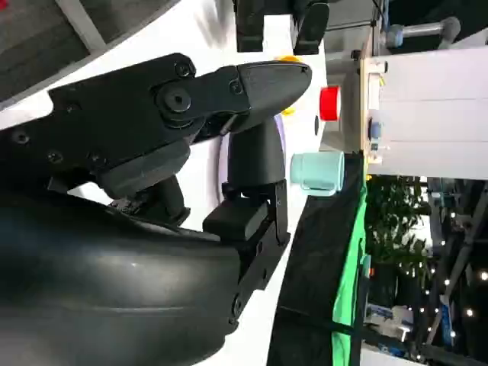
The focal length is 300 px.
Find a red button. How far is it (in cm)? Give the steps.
Position in the image: (329, 104)
Edges: (329, 86), (329, 121)
Size in pixels = 121 - 86 = 35 px
True size ~ 9.6 cm
Distance = focal length * true size / size in pixels = 300 * 9.6 / 35 = 82.3 cm
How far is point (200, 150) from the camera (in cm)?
29.0
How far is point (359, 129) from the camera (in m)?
2.09
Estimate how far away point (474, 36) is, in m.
2.03
